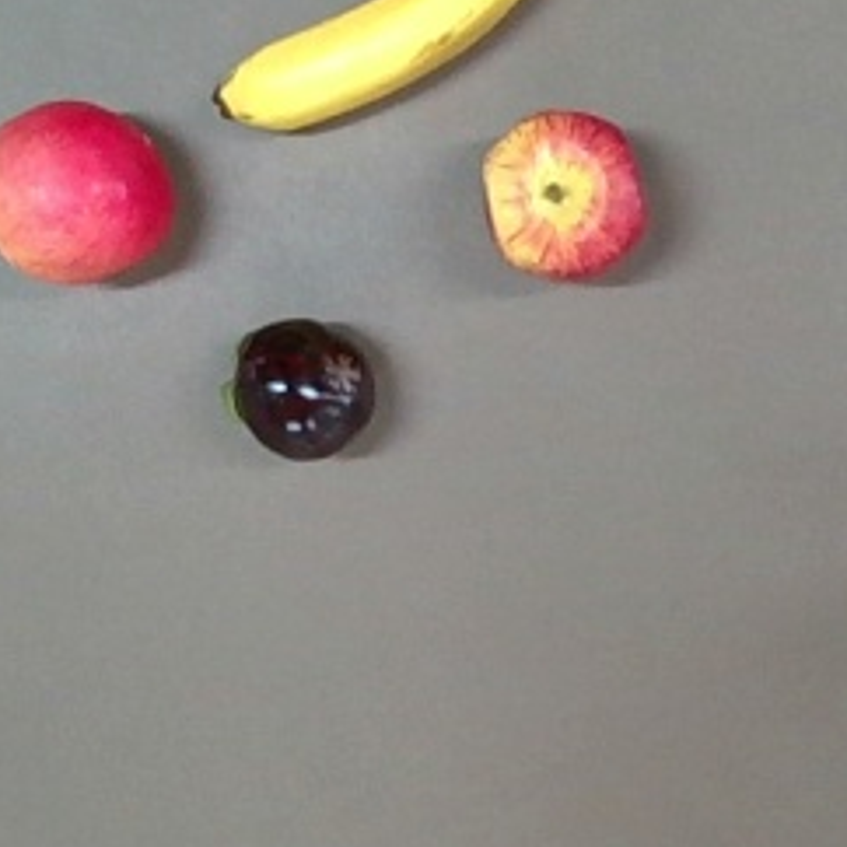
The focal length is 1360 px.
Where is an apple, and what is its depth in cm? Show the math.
Location: (561, 183)
Edges: (550, 109), (578, 278)
Apparent span = sqrt((578 - 550)**2 + (278 - 109)**2) = 171 px
True span ~ 6.8 cm
Distance = focal length * true span / apparent span = 1360 * 6.8 / 171 = 54.1 cm
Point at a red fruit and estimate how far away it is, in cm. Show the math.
Location: (71, 194)
Edges: (70, 103), (70, 281)
Apparent span = 281 - 103 = 178 px
True span ~ 7.3 cm
Distance = focal length * true span / apparent span = 1360 * 7.3 / 178 = 55.8 cm
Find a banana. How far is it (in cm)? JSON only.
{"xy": [400, 36], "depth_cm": 56.1}
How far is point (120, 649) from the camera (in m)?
0.64
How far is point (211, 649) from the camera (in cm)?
63.7
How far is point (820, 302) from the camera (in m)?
0.61
